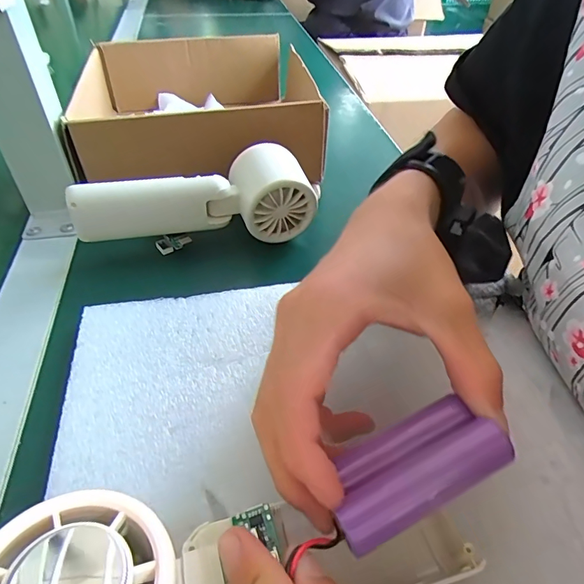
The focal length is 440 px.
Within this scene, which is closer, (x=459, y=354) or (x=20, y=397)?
(x=459, y=354)

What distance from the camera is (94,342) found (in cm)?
24.7

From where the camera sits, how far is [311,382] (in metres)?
0.15

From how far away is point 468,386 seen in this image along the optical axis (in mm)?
165

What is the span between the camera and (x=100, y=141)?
0.33m

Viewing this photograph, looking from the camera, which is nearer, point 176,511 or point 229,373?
point 176,511

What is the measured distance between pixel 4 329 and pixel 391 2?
1.23m

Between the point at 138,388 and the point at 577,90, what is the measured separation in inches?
9.99

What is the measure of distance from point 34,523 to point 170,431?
0.08 meters

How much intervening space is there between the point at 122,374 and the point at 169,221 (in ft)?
0.40

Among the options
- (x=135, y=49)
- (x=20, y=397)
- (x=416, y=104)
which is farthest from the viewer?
(x=416, y=104)

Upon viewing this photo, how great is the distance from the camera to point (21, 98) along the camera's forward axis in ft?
0.93

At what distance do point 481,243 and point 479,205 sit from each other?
0.318ft

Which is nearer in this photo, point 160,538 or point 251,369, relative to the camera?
point 160,538

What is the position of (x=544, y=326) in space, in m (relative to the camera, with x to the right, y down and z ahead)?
(0.121, 0.016, 0.210)

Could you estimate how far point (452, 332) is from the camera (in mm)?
169

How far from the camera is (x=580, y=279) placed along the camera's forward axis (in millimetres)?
191

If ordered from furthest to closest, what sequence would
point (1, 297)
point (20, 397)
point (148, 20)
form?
point (148, 20) → point (1, 297) → point (20, 397)

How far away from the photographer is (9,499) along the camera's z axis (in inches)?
7.68

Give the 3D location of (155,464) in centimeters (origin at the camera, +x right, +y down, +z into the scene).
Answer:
(-6.2, 7.9, 19.9)

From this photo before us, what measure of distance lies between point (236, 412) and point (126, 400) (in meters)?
0.06

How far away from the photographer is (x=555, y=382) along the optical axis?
0.22 m

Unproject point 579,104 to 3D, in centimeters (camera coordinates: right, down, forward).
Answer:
(12.9, -8.4, 19.6)
